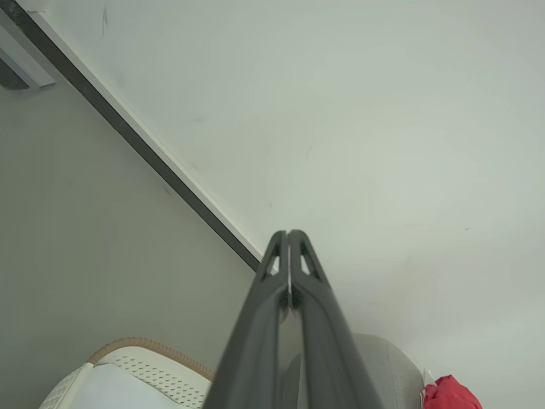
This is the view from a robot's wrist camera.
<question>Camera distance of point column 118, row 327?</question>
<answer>0.487 m</answer>
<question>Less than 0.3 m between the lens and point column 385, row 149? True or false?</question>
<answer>false</answer>
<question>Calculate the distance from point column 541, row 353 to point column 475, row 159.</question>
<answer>0.829 m</answer>
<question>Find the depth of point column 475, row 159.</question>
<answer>0.592 m</answer>
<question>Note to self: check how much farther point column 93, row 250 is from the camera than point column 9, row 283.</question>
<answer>0.123 m</answer>
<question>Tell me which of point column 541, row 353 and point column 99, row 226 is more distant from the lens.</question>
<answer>point column 541, row 353</answer>
